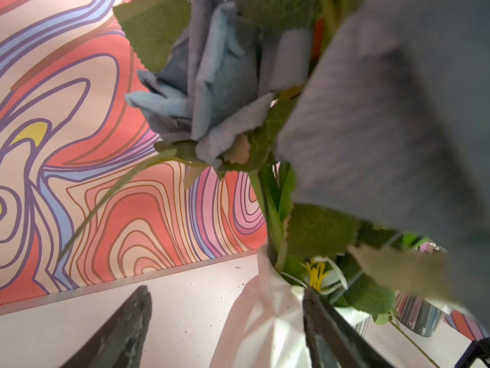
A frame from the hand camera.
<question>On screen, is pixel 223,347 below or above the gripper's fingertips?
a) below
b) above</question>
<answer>a) below</answer>
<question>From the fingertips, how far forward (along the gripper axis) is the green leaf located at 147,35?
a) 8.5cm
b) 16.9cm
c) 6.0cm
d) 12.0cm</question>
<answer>c) 6.0cm</answer>
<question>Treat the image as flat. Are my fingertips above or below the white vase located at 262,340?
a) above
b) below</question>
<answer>a) above</answer>
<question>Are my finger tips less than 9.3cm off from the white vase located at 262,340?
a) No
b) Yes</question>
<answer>b) Yes</answer>
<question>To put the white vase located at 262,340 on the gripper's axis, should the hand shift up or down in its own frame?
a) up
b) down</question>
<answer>b) down</answer>
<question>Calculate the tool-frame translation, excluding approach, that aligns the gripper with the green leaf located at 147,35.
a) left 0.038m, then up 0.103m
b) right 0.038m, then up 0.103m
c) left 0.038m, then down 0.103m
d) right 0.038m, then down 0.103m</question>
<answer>a) left 0.038m, then up 0.103m</answer>
